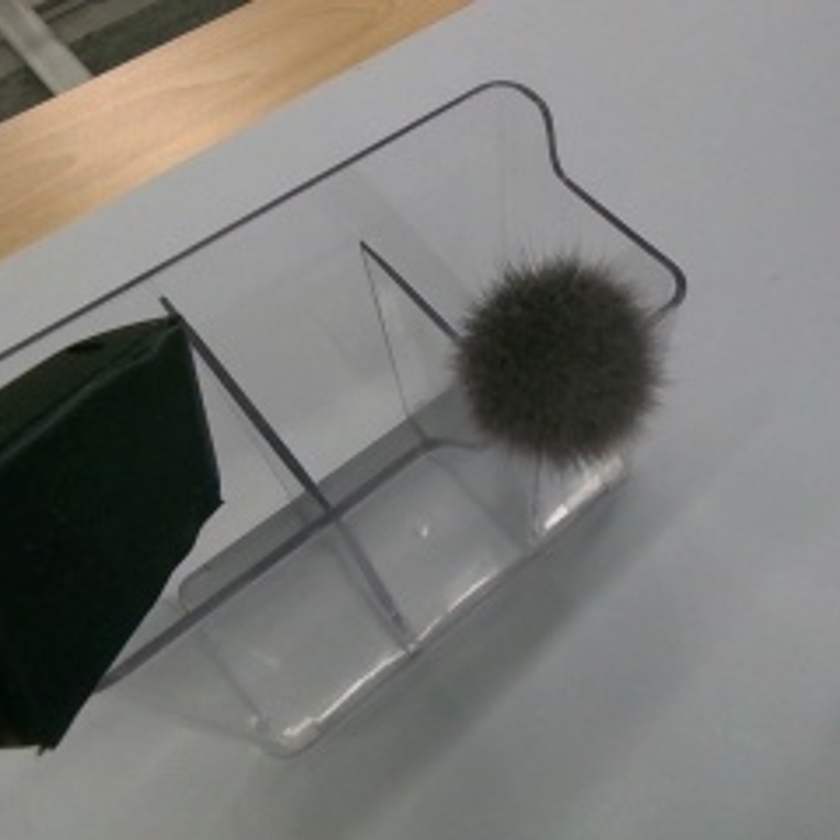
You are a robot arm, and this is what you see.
Would the ball at (558, 358) make it through a 1cm-wide passage?
A. No
B. Yes
=> A.
How far away does the ball at (558, 358) sit from the point where this was shot?
A. 5cm
B. 10cm
=> B.
